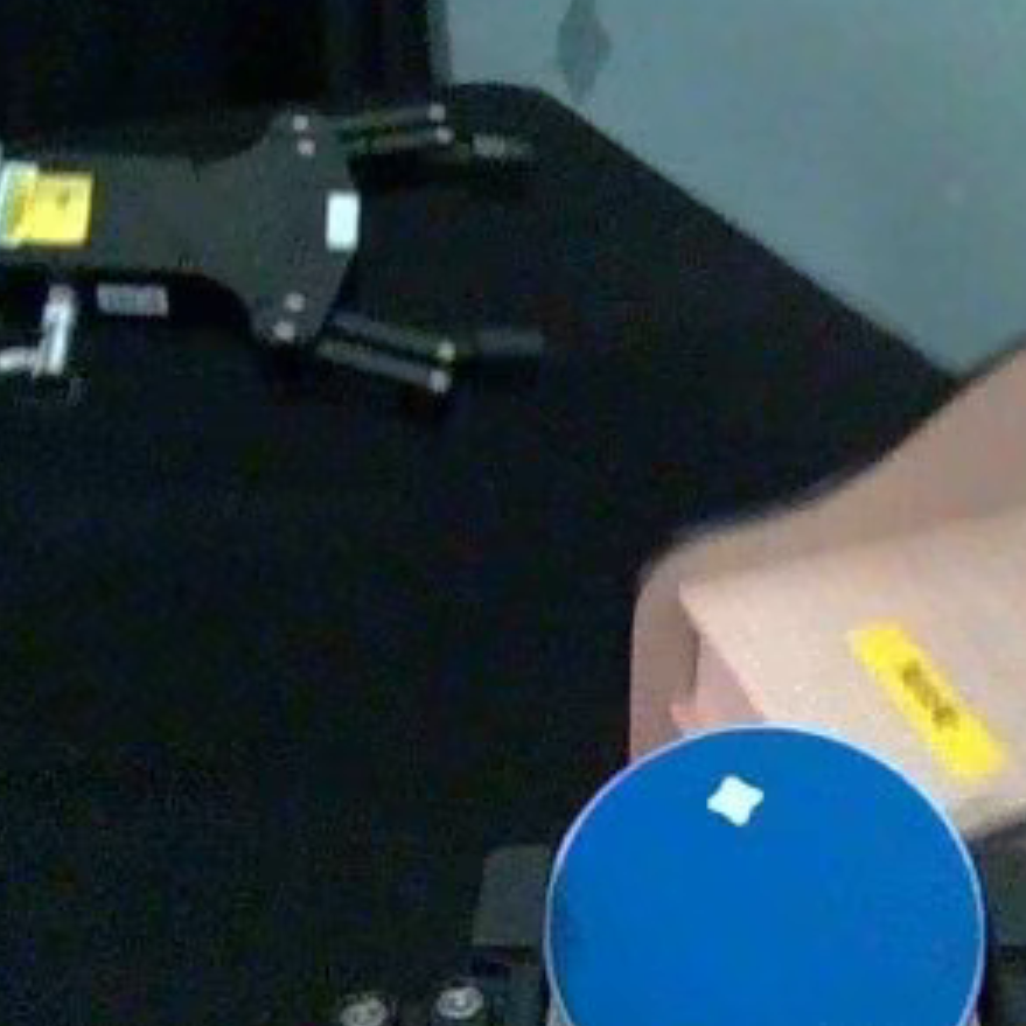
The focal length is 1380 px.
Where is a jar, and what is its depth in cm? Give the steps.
Pixel: (765, 947)
Endpoints: (548, 957), (982, 957)
Size in the image = 982 - 548 = 434 px
True size ≈ 4.5 cm
Depth = focal length × true size / size in the image = 1380 × 4.5 / 434 = 14.3 cm
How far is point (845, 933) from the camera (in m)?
0.14
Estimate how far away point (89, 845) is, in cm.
36.9
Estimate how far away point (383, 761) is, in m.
0.40
